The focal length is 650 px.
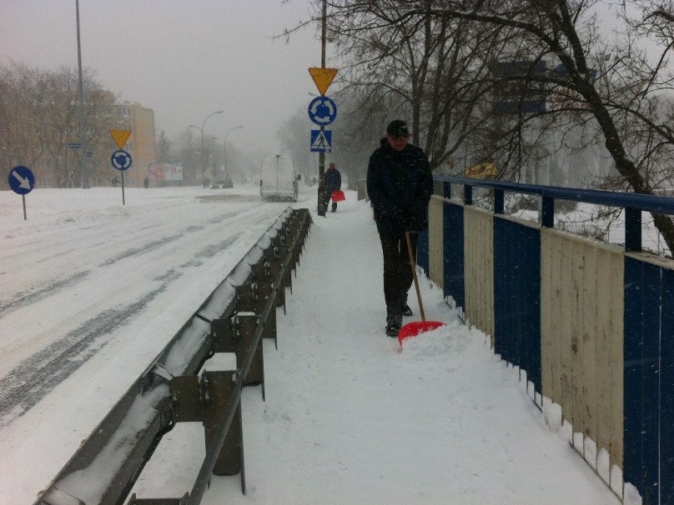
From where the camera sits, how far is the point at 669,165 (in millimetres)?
9221

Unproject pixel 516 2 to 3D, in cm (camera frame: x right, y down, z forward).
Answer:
(236, -329, 855)

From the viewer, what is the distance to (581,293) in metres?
3.21

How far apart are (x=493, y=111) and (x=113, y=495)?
907 centimetres

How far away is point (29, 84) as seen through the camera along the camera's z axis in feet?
213

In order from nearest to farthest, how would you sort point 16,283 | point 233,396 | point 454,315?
point 233,396, point 454,315, point 16,283

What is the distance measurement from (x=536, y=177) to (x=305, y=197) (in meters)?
34.6

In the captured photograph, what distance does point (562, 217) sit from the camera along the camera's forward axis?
3.99 metres

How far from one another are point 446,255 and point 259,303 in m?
2.80

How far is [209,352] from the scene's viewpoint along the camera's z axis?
4081 mm

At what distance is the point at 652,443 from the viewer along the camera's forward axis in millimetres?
2534

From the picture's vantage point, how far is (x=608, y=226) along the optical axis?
769 cm

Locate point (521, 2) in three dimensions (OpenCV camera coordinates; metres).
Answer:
(2.42, -3.28, 8.51)

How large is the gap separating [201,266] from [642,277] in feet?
28.2

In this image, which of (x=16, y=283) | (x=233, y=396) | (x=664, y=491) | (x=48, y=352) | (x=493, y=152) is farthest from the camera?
(x=493, y=152)

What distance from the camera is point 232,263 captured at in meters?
10.7

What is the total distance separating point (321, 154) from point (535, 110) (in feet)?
39.6

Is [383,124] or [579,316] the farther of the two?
[383,124]

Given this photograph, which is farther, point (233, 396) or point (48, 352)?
point (48, 352)

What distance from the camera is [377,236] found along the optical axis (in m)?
14.9

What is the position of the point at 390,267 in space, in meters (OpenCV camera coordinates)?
(0.51, 0.15, 6.20)

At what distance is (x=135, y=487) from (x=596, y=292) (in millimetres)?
2379

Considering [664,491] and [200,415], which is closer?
[664,491]
